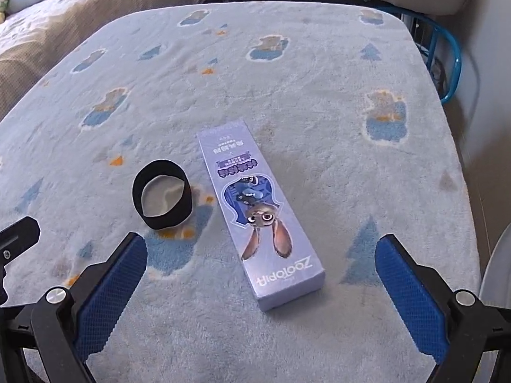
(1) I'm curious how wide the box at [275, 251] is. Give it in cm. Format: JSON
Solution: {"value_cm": 4.1}
